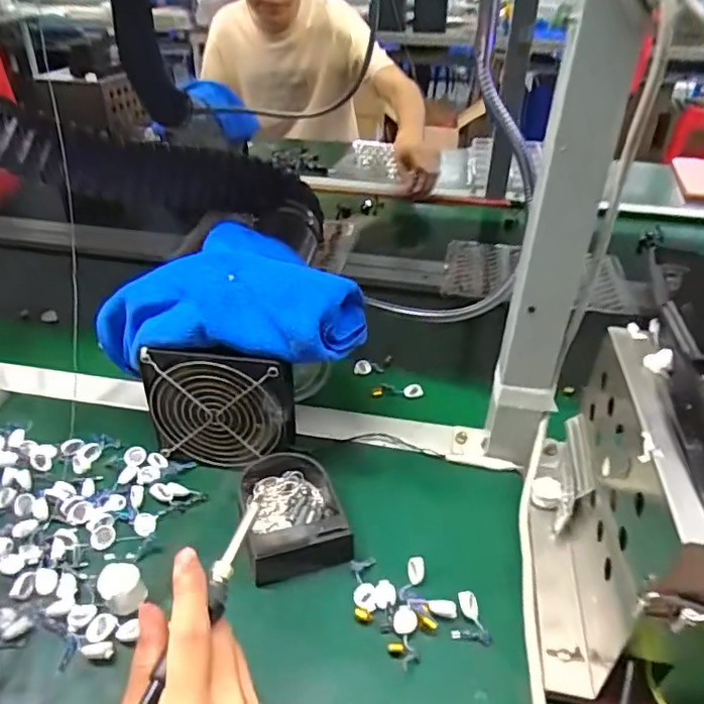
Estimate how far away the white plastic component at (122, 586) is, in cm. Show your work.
Endpoints: (122, 562), (122, 616)
Real size ≈ 3.8 cm
Size in pixels = 616 - 562 = 54 px
Focal length ≈ 590 px
Depth = focal length * real size / size in pixels = 590 * 3.8 / 54 = 41.5 cm
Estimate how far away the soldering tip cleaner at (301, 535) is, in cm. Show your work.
Endpoints: (274, 454), (307, 573)
Real size ≈ 9.9 cm
Size in pixels = sqrt((307 - 274)^2 + (573 - 454)^2) = 123 px
Depth = focal length * real size / size in pixels = 590 * 9.9 / 123 = 47.5 cm
